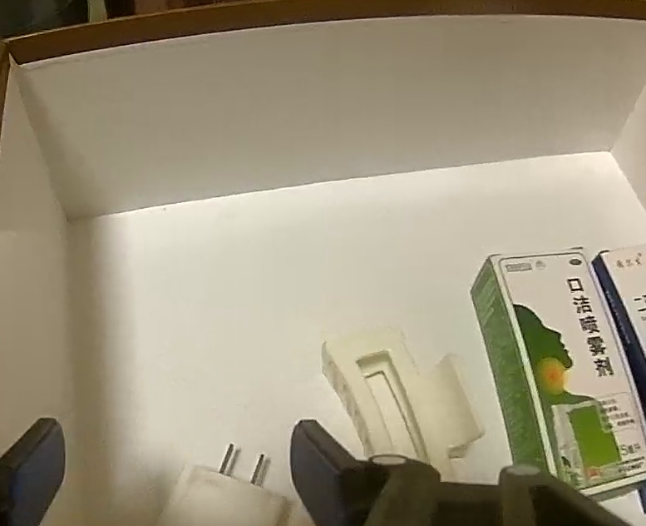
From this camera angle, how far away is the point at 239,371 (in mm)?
264

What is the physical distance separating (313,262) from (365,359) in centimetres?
6.8

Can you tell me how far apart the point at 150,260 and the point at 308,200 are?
0.087m

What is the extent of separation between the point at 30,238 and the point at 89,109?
0.064 metres

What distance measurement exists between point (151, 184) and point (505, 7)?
0.189m

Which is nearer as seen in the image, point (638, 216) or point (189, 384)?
point (189, 384)

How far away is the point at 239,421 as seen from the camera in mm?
251

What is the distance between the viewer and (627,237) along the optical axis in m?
0.334

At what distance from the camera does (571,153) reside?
0.360 metres

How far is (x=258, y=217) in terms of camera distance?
31.0 cm

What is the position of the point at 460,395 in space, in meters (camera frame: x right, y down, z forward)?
(0.055, 0.050, 0.234)

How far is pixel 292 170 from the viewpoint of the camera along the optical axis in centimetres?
31.0

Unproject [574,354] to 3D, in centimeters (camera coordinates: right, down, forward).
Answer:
(11.1, 3.8, 25.2)

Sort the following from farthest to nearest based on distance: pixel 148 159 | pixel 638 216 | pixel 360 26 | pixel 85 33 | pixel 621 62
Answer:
pixel 638 216, pixel 621 62, pixel 148 159, pixel 360 26, pixel 85 33

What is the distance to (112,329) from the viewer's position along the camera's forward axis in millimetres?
267

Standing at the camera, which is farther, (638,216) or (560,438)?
(638,216)

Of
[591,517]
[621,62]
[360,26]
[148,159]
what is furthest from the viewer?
[621,62]

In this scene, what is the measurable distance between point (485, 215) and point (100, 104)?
0.204m

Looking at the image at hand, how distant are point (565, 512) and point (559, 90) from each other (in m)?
0.275

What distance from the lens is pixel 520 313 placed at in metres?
0.261

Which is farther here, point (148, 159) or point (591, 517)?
point (148, 159)

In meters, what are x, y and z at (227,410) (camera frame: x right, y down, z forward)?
(-0.039, 0.062, 0.254)

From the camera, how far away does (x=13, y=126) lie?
0.205m
